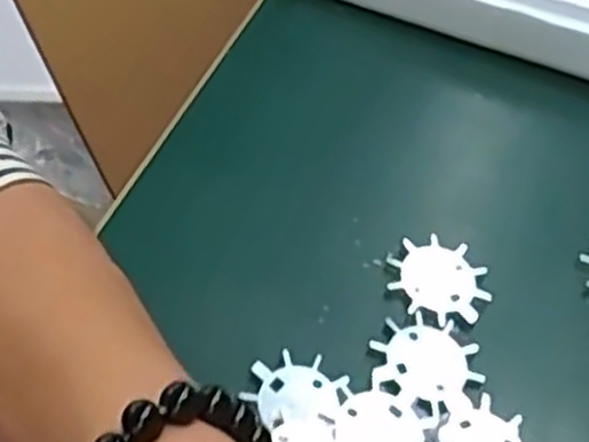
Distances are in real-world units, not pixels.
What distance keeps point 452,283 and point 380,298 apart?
0.029 m

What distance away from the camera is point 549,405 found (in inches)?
13.11

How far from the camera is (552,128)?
42.9 cm

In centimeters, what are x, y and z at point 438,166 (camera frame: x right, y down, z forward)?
(6.7, -2.7, 41.1)

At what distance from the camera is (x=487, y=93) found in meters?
0.450

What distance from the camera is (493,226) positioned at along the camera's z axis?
38.4 cm

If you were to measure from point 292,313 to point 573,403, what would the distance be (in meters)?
0.108

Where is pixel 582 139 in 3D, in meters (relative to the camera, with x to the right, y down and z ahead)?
(0.136, -0.040, 0.422)

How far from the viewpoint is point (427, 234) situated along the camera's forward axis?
0.373m

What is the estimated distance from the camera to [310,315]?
35.8 centimetres

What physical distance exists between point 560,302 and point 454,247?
0.045m

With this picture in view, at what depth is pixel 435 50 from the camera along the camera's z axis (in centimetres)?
46.4

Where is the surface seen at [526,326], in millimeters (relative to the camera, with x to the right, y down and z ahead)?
(88, 39, 352)

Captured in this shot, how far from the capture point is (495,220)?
0.387 metres

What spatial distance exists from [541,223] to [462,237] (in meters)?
0.035

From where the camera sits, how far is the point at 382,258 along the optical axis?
1.201 feet
